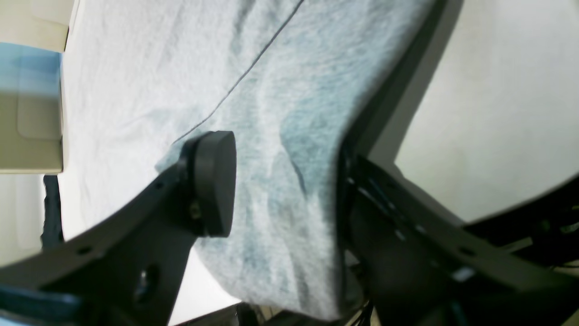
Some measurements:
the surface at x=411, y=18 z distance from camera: 8.7 cm
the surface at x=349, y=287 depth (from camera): 9.7 cm
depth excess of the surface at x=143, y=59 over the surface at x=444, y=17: 15.8 cm
